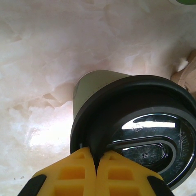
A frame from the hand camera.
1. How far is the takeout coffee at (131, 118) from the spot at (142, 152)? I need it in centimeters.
3.0 cm
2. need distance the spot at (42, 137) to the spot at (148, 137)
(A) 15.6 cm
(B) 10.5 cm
(A)
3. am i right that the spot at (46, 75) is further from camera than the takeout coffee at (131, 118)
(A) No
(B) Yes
(B)
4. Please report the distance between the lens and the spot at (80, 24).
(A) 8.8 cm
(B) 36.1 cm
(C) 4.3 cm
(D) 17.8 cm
(D)
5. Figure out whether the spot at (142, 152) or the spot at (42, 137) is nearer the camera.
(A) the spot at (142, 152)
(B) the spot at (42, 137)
(A)
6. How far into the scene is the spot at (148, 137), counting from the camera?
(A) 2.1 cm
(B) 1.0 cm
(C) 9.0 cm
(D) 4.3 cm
(C)
